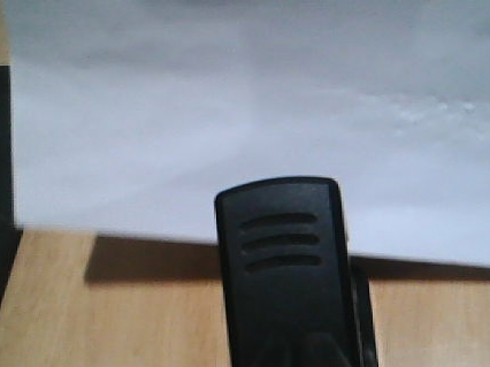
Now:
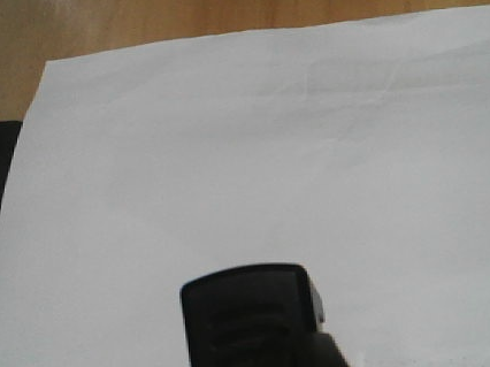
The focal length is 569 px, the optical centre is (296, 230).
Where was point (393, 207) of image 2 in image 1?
[411, 161]
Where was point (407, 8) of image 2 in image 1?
out of view
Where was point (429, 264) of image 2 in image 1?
[443, 215]
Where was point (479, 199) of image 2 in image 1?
out of view
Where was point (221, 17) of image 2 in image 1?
out of view
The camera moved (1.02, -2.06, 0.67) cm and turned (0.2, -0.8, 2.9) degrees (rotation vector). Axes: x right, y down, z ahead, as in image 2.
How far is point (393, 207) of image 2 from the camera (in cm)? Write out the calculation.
Same point in image 1: (411, 161)
Lens distortion: small
With the camera's turn undone = (411, 161) rotated by (-0.2, 0.8, -2.9) degrees = (416, 157)
Parallax in y = 157 - 207 = -50 px
Pixels from centre = 157 - 230 = -73 px
Depth = (focal length * move down - pixels from centre * move ahead) / parallax = (569 * (-2.06) - (-73) * 0.67) / (-50) = (-1172.14 - (-48.91)) / (-50) = -1123.23 / (-50) = 22.5 cm
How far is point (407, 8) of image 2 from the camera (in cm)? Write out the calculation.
Same point in image 1: out of view, so can't triangulate
Depth: about 26.4 cm
